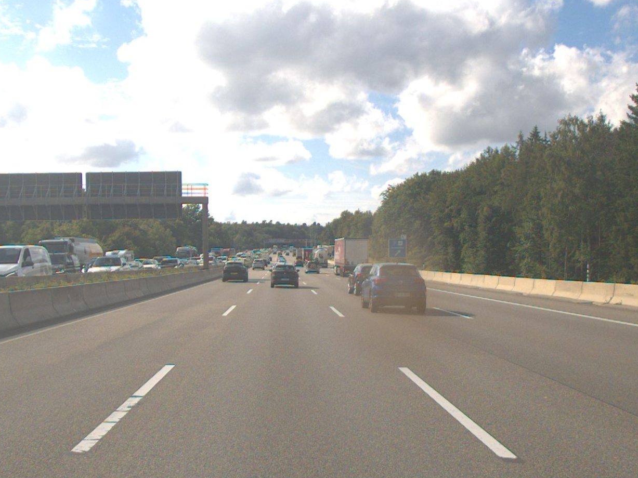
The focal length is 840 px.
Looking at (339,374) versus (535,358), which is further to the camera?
(535,358)

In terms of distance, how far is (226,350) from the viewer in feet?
47.6

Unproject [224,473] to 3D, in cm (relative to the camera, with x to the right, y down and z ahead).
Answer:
(-70, 165, 615)

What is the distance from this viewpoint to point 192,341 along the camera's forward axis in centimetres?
1631

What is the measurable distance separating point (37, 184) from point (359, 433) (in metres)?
76.4

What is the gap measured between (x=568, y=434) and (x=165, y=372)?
5.95 meters

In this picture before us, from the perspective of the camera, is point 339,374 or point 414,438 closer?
point 414,438

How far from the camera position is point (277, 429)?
25.4 feet

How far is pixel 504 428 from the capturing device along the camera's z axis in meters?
7.97

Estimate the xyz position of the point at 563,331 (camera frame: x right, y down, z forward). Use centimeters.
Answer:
(567, 204, 1952)

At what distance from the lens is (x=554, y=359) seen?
45.4 ft

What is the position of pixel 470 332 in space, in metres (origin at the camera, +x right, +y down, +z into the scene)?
(3.39, 2.01, 18.90)

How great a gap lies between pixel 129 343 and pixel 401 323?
811cm

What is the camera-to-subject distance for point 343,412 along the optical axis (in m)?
8.81

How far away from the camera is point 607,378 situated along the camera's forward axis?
11.7m

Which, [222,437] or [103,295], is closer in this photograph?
[222,437]

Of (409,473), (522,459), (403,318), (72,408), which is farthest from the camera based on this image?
(403,318)

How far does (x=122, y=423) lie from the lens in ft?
26.3

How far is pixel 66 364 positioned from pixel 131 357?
48.9 inches

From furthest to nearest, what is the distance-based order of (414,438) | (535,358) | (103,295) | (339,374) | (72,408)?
1. (103,295)
2. (535,358)
3. (339,374)
4. (72,408)
5. (414,438)

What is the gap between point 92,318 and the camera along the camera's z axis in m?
22.7

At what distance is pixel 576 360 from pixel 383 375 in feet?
12.9

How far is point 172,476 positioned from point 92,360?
293 inches
